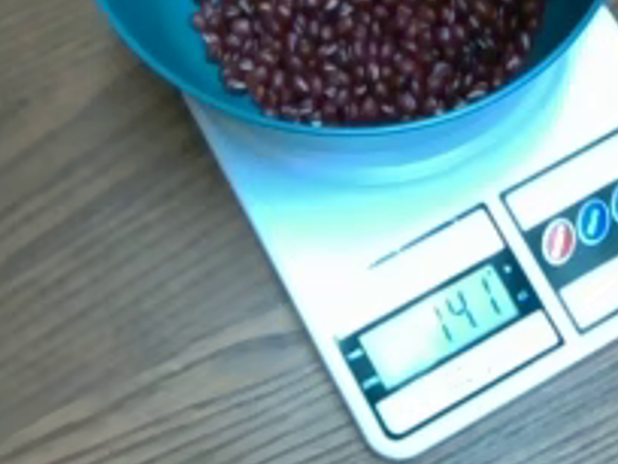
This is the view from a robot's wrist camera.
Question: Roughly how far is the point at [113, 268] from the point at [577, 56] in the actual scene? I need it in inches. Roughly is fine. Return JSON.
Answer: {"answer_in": 7}

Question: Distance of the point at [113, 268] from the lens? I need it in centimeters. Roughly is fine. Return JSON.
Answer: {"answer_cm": 37}

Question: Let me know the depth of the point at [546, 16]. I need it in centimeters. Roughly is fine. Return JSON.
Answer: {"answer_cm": 32}

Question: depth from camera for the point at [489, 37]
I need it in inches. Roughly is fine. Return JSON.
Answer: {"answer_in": 13}

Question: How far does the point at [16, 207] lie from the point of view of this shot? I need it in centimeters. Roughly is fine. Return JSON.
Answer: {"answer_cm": 38}

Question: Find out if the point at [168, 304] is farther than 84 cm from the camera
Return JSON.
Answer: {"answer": false}

